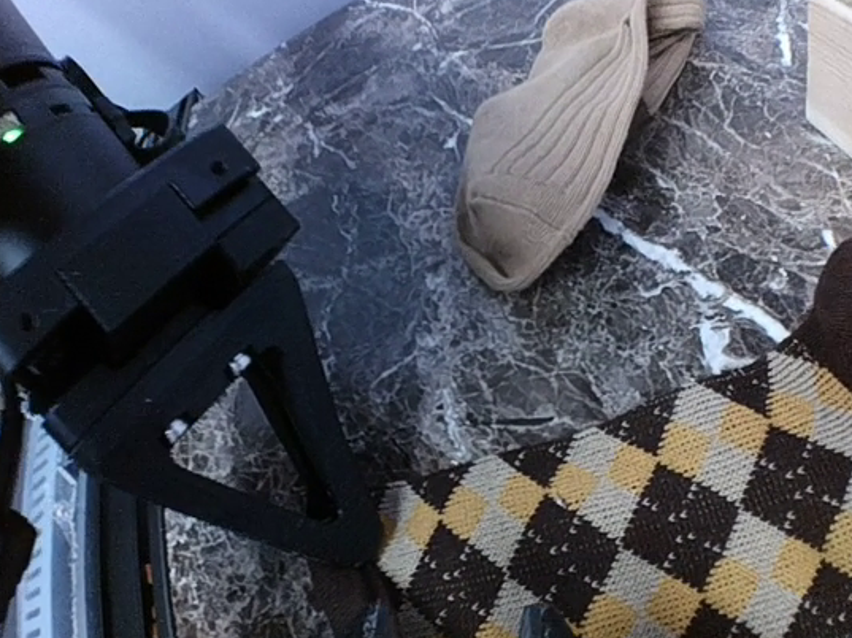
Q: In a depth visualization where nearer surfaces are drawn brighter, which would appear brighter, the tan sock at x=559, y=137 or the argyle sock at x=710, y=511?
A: the argyle sock
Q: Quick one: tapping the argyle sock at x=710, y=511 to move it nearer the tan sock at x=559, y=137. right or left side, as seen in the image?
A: right
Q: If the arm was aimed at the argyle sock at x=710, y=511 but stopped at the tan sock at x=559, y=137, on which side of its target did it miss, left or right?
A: left
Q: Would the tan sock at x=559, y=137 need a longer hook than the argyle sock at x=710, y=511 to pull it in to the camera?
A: yes
